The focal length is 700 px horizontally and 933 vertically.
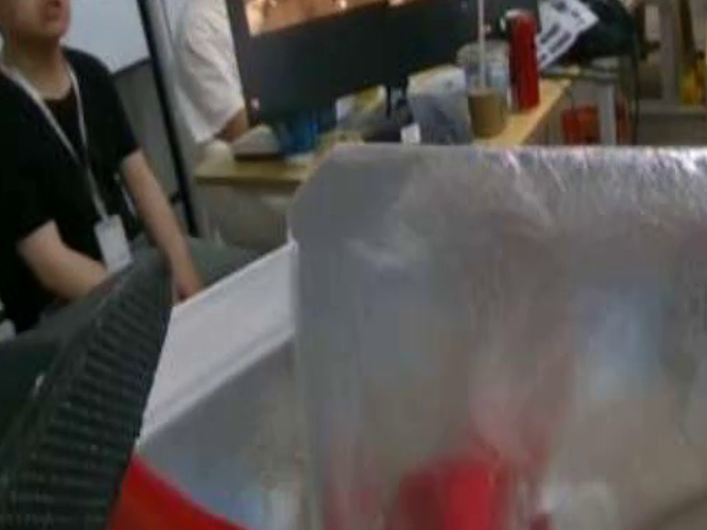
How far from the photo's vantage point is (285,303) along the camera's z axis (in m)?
0.28

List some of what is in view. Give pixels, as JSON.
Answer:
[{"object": "red can", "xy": [457, 519]}]

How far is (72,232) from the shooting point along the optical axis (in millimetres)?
1724

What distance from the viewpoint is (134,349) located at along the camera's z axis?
0.11 metres

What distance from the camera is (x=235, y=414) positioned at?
0.861 feet

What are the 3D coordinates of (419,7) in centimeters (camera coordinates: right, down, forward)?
(13.3, -38.4, 137.5)

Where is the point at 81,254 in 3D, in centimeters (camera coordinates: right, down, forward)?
(-65.5, -2.2, 174.3)

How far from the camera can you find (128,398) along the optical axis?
0.352ft

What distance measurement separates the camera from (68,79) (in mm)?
1729

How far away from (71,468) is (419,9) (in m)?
1.35

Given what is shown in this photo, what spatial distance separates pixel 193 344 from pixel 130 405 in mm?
153

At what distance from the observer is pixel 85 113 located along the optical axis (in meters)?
1.78

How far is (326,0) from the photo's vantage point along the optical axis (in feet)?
4.33

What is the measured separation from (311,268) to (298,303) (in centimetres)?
1.2

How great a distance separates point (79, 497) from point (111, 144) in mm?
1864
